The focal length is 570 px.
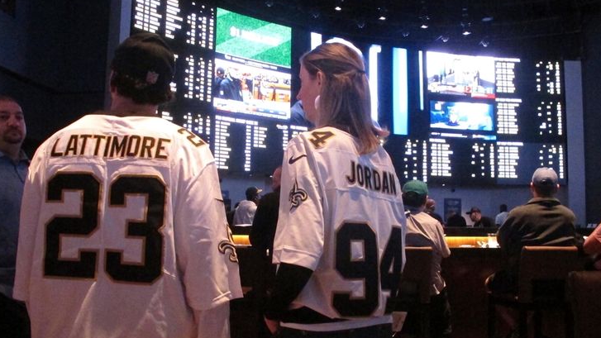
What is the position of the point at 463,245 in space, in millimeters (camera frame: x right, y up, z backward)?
(1761, -823, -6171)

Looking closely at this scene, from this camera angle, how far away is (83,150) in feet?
4.67

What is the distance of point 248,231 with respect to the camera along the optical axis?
5314mm

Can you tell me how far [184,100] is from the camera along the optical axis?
7.59 m

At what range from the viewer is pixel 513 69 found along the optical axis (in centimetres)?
1051

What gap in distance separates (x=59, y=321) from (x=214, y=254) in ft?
1.32

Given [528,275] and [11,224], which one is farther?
[528,275]

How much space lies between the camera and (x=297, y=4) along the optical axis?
9.88 meters

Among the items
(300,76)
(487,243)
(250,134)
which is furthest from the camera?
(250,134)

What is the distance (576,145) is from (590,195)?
0.98 m

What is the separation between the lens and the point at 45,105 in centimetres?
741

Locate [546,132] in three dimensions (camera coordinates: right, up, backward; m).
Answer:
(4.51, 0.67, -10.50)

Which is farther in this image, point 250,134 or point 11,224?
point 250,134

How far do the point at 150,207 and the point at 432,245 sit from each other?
2874 mm

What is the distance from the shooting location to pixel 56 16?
737 cm

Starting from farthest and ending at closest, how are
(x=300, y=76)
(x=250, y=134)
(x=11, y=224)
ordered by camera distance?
(x=250, y=134) > (x=11, y=224) > (x=300, y=76)

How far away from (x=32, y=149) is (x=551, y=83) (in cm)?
885

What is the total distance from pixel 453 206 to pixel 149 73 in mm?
10318

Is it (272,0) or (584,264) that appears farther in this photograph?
(272,0)

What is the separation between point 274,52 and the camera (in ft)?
29.1

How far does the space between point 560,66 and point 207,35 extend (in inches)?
267

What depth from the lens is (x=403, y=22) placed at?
10.9 m

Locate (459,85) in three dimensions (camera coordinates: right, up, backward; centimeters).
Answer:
(288, 151, -1036)
